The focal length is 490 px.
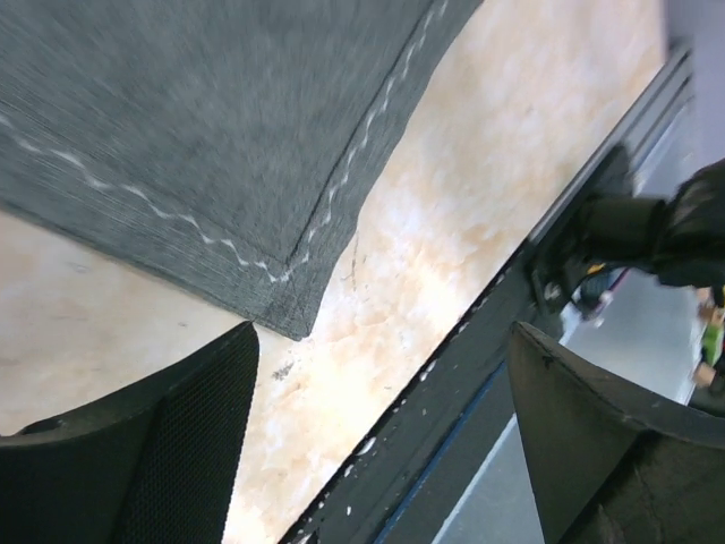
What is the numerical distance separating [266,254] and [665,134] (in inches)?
20.87

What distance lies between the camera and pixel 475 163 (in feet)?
1.07

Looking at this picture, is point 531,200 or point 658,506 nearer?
point 658,506

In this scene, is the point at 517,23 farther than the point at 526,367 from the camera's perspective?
Yes

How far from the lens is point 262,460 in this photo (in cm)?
24.8

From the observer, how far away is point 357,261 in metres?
0.27

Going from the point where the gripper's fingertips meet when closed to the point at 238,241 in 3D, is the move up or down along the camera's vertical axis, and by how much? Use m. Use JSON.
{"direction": "up", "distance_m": 0.033}

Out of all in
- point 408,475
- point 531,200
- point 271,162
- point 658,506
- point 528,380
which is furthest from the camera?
point 531,200

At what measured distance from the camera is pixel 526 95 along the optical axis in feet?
1.16

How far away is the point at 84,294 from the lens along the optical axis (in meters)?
0.18

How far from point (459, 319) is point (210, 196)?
7.82 inches

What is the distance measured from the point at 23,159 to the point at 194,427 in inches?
4.78

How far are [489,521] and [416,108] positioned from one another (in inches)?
13.34

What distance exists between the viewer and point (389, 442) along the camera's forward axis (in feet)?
1.02

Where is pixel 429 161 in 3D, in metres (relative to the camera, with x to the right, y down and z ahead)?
(0.041, -0.067, 0.296)

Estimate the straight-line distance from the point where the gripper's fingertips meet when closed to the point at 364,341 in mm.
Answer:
136

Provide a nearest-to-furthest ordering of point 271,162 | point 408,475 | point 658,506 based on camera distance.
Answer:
point 658,506 → point 271,162 → point 408,475

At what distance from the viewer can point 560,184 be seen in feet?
1.34

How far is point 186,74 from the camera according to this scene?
0.634 feet

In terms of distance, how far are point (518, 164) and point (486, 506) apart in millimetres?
276

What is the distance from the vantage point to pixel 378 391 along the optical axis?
298 mm

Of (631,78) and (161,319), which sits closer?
(161,319)

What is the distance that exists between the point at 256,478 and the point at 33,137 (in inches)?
7.03

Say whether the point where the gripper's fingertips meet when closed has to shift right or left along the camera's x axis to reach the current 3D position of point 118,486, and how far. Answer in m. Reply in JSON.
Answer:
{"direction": "left", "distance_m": 0.042}

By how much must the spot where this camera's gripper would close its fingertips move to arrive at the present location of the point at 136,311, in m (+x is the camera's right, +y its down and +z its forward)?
(-0.095, -0.004, 0.047)

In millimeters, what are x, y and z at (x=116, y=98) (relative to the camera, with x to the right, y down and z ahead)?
(-89, -63, 179)

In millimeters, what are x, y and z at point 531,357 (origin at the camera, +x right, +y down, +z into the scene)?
(43, 22, 123)
